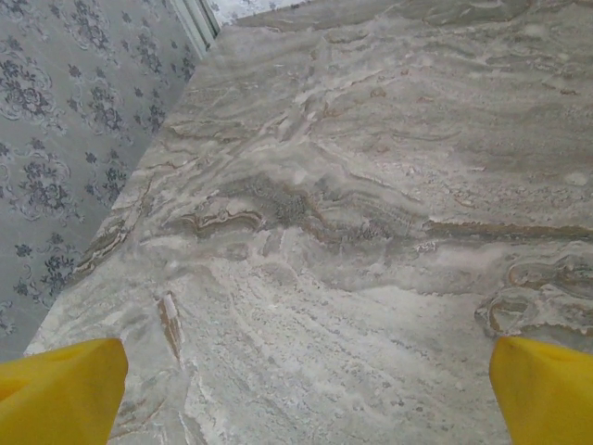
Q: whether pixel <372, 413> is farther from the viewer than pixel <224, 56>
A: No.
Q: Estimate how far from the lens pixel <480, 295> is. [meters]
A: 0.186 metres.
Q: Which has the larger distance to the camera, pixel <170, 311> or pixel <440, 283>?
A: Pixel <170, 311>.
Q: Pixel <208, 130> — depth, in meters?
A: 0.363 metres.
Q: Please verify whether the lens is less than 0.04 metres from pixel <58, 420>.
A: No.
